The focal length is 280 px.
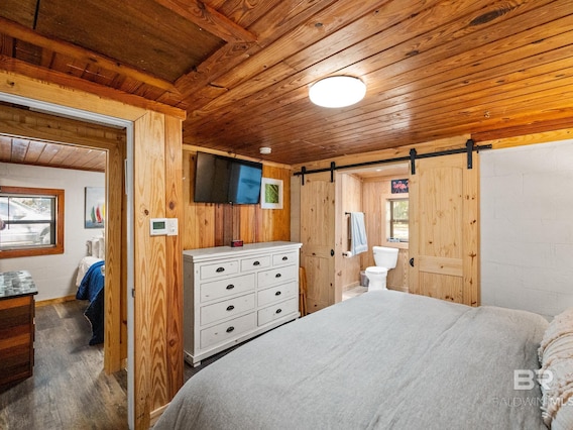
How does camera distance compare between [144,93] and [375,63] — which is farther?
[144,93]

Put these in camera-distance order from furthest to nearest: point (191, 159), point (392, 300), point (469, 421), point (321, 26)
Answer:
point (191, 159) > point (392, 300) > point (321, 26) > point (469, 421)

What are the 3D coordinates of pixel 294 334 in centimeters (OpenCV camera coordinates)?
(4, 65, 151)

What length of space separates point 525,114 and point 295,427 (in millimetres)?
2706

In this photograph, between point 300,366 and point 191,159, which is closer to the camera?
point 300,366

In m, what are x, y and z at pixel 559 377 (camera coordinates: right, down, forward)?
(0.95, 0.56, 0.98)

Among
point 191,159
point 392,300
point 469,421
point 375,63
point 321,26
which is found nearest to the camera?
point 469,421

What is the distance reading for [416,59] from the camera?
1.41m

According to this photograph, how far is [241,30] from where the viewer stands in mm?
1174

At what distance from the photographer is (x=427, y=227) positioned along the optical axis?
2.98 meters

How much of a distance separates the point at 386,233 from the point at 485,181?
2854mm

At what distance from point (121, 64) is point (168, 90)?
295 millimetres

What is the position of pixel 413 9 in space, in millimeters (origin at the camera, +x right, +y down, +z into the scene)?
(488, -793, 1075)

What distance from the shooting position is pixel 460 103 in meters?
1.98

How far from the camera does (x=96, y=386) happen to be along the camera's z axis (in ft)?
7.59

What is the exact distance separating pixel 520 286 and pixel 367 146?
1.95 metres

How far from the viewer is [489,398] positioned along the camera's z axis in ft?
3.38

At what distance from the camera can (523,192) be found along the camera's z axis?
8.19ft

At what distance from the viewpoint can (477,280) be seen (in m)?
2.69

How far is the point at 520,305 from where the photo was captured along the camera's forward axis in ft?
8.22

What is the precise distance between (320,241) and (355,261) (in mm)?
1925

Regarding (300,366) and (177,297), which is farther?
(177,297)

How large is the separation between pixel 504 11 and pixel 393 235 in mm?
4694
